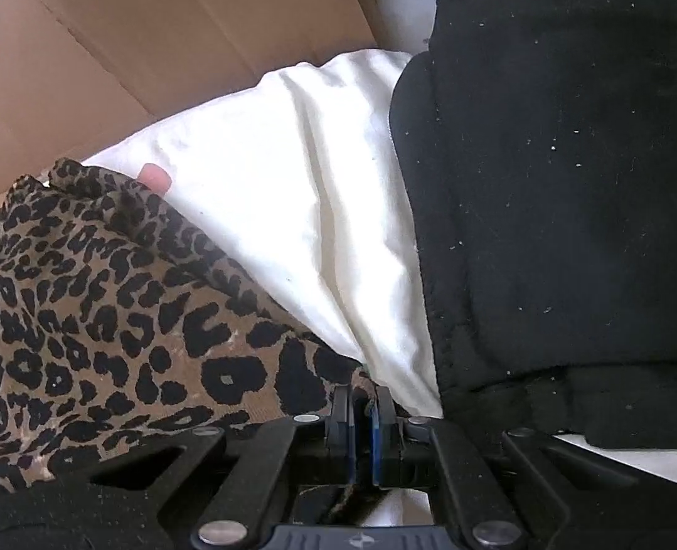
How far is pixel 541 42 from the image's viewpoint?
0.731 feet

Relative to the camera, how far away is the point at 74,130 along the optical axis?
41.8 cm

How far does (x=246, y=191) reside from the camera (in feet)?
0.913

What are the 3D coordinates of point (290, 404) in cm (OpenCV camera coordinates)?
(-2.0, 5.2, 18.1)

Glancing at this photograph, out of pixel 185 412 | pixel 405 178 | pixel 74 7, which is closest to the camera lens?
pixel 185 412

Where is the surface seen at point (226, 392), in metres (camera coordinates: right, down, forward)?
(-0.049, 0.050, 0.194)

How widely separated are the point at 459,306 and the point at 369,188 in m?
0.084

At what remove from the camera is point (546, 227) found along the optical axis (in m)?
0.176

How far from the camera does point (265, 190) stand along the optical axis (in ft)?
0.878

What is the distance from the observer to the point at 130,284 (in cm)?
24.6

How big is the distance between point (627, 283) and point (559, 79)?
4.69 inches

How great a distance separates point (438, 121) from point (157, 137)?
0.254m

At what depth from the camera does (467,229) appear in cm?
19.2

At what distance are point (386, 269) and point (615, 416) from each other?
0.116 metres

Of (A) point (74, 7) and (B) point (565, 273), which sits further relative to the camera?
(A) point (74, 7)

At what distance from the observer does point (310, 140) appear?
0.266 metres

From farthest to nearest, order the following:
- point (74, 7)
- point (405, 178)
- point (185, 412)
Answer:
point (74, 7) → point (405, 178) → point (185, 412)

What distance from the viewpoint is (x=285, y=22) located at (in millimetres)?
296

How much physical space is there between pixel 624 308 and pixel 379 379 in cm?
10.1

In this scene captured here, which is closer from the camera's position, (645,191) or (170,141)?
(645,191)

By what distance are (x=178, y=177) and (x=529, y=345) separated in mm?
266

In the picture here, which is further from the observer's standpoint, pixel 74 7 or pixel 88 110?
pixel 88 110

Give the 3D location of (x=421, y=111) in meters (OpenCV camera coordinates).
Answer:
(0.044, -0.089, 0.240)
